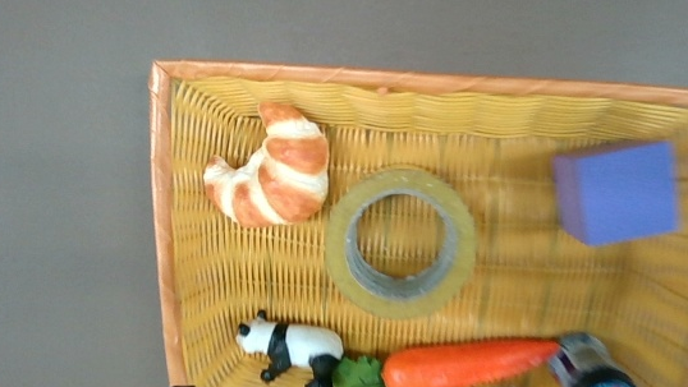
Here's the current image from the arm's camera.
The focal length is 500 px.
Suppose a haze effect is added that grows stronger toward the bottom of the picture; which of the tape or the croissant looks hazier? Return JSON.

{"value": "the tape"}

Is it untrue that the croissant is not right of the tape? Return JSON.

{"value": "no"}

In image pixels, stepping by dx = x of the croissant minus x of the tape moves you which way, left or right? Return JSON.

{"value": "left"}

